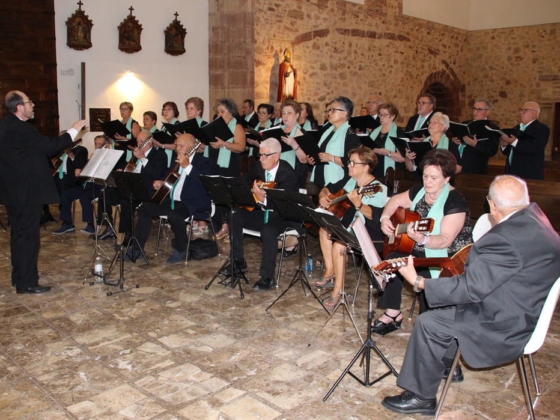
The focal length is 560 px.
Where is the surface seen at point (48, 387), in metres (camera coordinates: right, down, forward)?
(-1.51, 1.15, 3.62)

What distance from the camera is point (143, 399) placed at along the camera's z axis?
347 centimetres

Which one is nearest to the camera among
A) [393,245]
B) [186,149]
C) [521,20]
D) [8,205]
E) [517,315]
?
[517,315]

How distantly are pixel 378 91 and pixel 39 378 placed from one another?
44.6 ft

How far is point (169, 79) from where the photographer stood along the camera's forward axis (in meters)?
11.7

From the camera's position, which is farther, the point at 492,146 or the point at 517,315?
the point at 492,146

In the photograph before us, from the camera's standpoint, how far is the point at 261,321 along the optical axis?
4.77 m

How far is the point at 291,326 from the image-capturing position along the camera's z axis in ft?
15.2

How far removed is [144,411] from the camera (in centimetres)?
333

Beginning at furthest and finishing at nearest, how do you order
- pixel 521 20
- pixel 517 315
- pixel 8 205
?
pixel 521 20
pixel 8 205
pixel 517 315

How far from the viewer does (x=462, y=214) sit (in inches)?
157

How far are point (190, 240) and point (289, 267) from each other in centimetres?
122

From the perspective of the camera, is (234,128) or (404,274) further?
(234,128)

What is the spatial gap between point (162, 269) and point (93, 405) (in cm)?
286

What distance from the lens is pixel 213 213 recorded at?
660 centimetres

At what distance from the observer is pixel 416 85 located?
16.9 m

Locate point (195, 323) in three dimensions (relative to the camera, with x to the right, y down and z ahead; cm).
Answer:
(-71, 96, 470)

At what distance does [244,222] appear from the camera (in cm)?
592

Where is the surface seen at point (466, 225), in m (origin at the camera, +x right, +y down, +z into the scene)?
(1.37, 0.11, 4.11)

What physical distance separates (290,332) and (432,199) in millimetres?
1547

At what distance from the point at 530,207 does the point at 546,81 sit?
50.7ft

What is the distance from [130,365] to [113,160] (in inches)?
94.6
